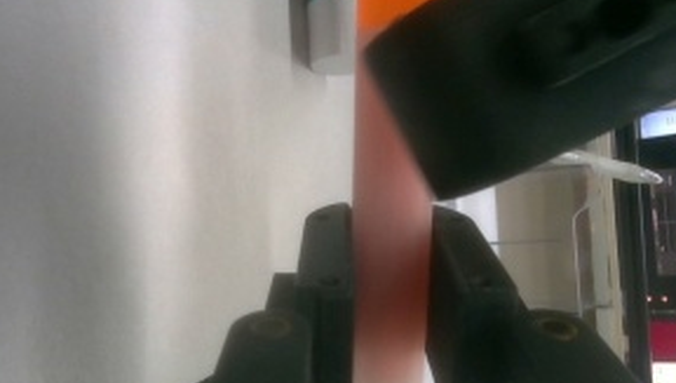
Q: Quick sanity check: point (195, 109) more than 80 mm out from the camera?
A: Yep
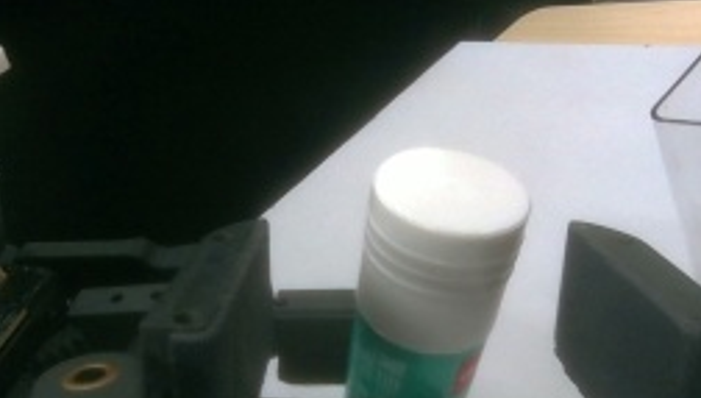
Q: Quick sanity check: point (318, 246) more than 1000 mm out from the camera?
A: Nope
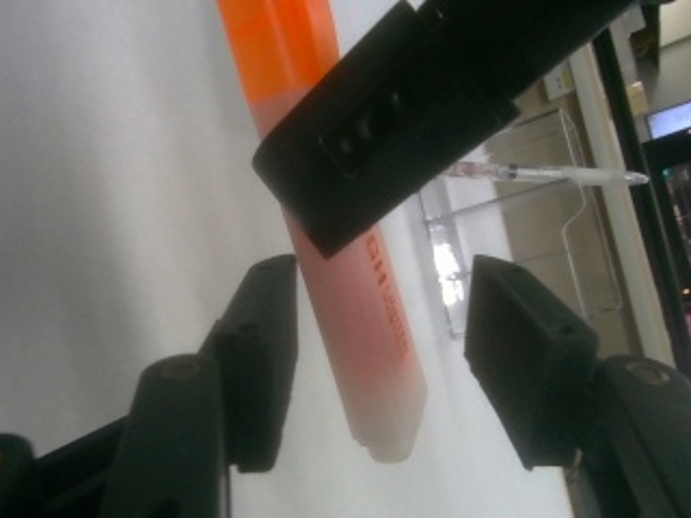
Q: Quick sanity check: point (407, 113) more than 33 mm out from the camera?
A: Yep
